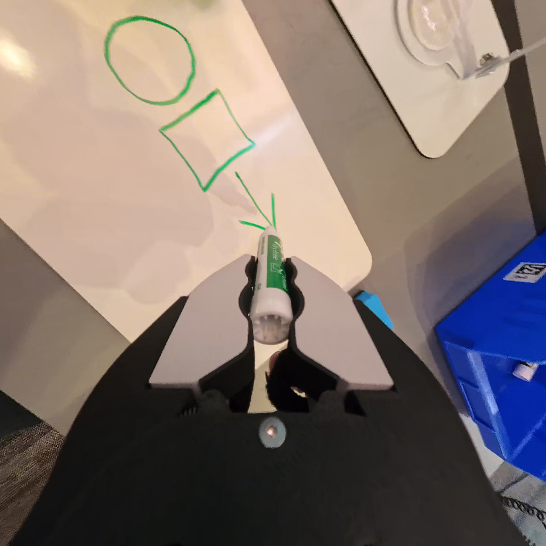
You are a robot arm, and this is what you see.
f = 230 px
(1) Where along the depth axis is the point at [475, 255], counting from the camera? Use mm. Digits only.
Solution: 300
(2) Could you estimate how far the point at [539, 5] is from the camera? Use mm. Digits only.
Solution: 273
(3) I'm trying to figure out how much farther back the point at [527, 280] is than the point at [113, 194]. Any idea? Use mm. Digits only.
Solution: 109
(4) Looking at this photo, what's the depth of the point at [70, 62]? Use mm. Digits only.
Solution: 151
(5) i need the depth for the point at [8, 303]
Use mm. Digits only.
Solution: 157
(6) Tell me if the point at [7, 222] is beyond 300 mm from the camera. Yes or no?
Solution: no
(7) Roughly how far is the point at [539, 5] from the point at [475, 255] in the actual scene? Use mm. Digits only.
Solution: 301
